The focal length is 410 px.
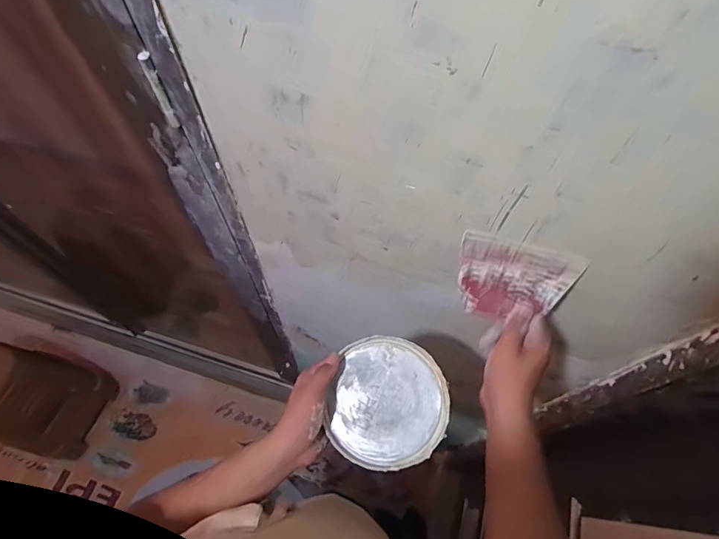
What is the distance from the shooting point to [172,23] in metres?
0.332

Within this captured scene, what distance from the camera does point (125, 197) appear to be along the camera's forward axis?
5.436 ft

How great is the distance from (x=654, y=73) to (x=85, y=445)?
2.150 m

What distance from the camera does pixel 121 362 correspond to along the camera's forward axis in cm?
183.7

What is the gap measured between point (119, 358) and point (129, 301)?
29.6 centimetres

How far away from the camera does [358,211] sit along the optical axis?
0.487m

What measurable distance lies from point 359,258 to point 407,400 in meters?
0.195

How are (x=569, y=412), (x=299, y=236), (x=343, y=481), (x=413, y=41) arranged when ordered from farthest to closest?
(x=343, y=481), (x=569, y=412), (x=299, y=236), (x=413, y=41)

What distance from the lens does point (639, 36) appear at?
0.256 m

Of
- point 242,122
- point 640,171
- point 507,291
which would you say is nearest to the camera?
point 640,171

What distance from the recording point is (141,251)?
183.6cm

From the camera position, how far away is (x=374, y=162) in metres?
0.406

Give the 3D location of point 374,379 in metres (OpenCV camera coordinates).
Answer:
(0.018, 0.137, 0.513)

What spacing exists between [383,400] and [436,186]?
0.869 feet

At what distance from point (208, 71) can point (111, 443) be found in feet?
6.202

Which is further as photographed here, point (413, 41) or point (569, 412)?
point (569, 412)

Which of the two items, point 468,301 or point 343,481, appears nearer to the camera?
point 468,301

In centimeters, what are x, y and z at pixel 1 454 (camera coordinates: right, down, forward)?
(-146.2, 75.4, 158.8)

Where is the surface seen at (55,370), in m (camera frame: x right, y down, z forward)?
(-1.176, 0.391, 1.517)

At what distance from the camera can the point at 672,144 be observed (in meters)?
0.308

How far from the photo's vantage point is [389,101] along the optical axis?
341 mm

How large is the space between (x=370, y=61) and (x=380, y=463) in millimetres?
421

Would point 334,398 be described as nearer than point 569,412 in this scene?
Yes
